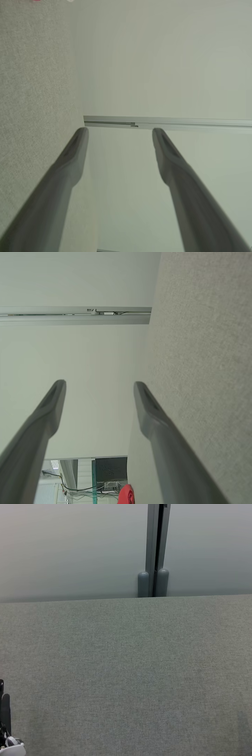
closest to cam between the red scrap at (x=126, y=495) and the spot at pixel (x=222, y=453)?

Weighing the red scrap at (x=126, y=495) against the spot at pixel (x=222, y=453) for camera distance, the nearer is the spot at pixel (x=222, y=453).

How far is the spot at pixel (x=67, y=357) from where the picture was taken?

The camera's distance to the spot at pixel (x=67, y=357) comes out to 72.7 centimetres.

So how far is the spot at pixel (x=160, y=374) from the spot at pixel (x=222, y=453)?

distance from the spot at pixel (x=160, y=374) to the spot at pixel (x=222, y=453) is roughly 15.7 centimetres

